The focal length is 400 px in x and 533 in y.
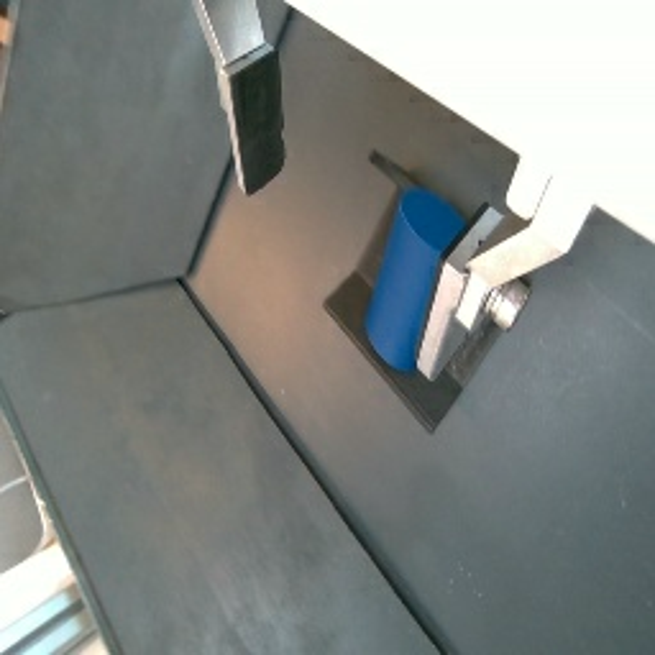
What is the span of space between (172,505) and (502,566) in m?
0.298

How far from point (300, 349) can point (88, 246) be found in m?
0.260

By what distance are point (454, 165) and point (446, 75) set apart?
26.9cm

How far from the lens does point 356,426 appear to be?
378 millimetres

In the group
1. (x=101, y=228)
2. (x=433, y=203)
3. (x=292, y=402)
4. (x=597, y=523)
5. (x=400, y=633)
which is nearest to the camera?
(x=433, y=203)

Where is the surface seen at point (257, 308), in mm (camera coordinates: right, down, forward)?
(-67, -15, 428)

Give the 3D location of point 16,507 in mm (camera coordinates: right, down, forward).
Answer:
(-771, 344, 1005)

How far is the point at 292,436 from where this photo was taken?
0.417 m

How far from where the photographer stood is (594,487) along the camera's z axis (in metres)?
0.284

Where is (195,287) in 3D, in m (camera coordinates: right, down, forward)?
(-0.147, -0.035, 0.472)

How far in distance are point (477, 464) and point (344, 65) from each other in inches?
11.14

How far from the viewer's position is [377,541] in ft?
1.233

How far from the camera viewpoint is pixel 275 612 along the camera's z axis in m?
0.352

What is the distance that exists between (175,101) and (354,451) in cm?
31.3

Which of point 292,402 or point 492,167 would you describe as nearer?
point 492,167

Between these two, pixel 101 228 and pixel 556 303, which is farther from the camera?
pixel 101 228

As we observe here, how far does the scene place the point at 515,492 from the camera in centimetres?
31.1

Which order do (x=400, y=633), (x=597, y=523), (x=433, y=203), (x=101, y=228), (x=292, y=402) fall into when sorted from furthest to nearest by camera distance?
(x=101, y=228) > (x=292, y=402) > (x=400, y=633) > (x=597, y=523) > (x=433, y=203)

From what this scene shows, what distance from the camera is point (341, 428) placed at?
1.268 ft

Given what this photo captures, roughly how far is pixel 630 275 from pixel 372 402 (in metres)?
0.206

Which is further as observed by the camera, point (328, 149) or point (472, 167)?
point (328, 149)

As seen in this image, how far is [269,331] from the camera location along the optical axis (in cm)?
42.1

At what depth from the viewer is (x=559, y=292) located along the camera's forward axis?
28.6cm
